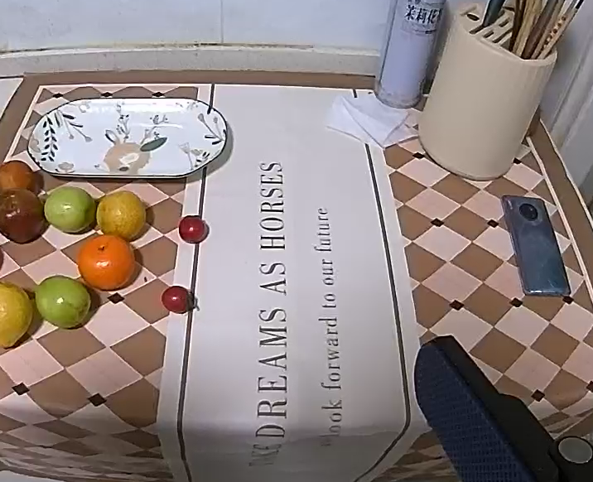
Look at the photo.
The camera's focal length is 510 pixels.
**Question:** How far do you reckon the big yellow lemon seen at (3, 312) is from the yellow round fruit seen at (121, 213)? Answer in cm. Round it.
**Answer:** 18cm

**Question:** please estimate depth for the blue phone seen at (535, 244)
Answer in cm. Round it.
**Answer:** 63cm

**Question:** Depth estimate for the point at (463, 50), please. Answer in cm. Round it.
**Answer:** 59cm

